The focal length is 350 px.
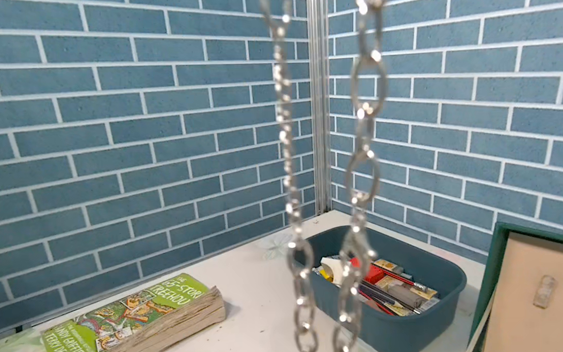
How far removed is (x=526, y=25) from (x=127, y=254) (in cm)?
74.7

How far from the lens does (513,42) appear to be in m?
0.507

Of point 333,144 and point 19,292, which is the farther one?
point 333,144

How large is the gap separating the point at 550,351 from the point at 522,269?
54 millimetres

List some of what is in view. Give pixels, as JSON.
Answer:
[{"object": "chain", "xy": [284, 129]}]

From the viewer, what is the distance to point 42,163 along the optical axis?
57.5 centimetres

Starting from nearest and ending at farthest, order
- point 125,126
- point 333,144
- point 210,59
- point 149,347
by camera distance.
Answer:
1. point 149,347
2. point 125,126
3. point 210,59
4. point 333,144

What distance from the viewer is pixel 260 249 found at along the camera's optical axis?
703 mm

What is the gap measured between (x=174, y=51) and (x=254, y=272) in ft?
1.298

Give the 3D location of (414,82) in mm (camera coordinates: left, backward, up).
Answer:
(-256, -657, 164)

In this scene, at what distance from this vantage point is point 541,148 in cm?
49.6

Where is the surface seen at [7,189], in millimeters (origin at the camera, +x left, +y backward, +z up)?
(402, -556, -21)

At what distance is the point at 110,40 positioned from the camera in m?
0.601

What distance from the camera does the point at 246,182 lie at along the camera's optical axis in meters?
0.793

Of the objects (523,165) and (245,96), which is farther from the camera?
(245,96)

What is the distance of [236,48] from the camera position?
0.729m

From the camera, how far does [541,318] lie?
224mm

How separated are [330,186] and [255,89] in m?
0.304
